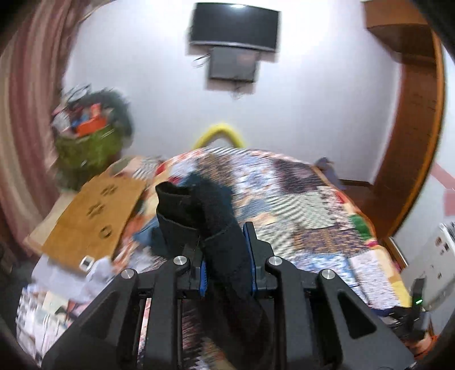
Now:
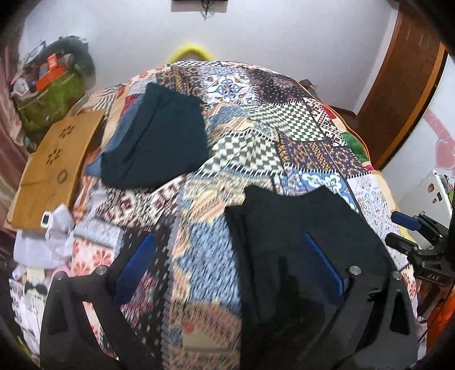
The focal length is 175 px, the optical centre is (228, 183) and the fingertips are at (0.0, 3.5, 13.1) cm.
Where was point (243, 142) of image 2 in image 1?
[267, 235]
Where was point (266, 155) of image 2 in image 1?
[284, 245]
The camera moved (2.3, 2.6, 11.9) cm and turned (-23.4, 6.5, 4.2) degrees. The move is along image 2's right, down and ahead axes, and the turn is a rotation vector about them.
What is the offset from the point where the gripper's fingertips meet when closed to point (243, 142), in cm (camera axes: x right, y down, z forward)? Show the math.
Match in image 1: (267, 235)
Lens distortion: too large to triangulate
Estimated depth ≈ 35.6 cm
Right of the camera ≈ 3.2 cm
Down from the camera ≈ -8.5 cm
From the fingertips = (right, down, depth) - fingertips = (3.2, -8.5, 35.6) - (0.0, 3.5, 13.1) = (3.2, -12.0, 22.5) cm
Between the fingers? no
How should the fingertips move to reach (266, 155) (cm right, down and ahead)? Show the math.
Match in image 1: (284, 245)
Lens distortion: too large to triangulate
Estimated depth ≈ 36.7 cm
Right of the camera ≈ 8.2 cm
Down from the camera ≈ -6.0 cm
From the fingertips = (right, down, depth) - fingertips = (8.2, -6.0, 36.7) - (0.0, 3.5, 13.1) = (8.2, -9.5, 23.6) cm
Between the fingers? no
